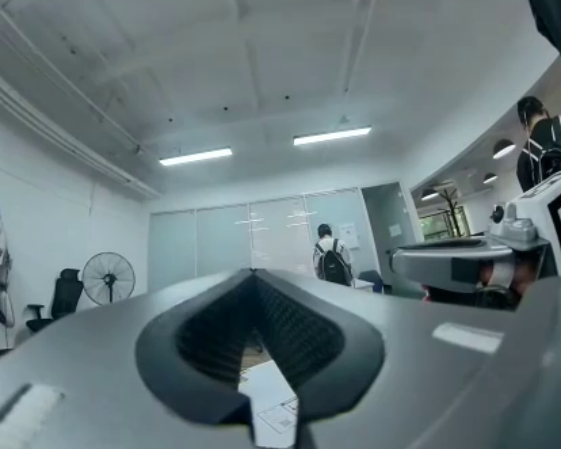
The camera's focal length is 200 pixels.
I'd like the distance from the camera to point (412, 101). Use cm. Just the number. 341
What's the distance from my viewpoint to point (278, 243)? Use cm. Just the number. 415
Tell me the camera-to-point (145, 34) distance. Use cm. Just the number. 152
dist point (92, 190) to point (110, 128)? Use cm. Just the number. 122
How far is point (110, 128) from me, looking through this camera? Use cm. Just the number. 271
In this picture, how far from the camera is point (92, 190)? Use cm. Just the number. 276
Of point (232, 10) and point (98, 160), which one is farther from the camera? point (98, 160)
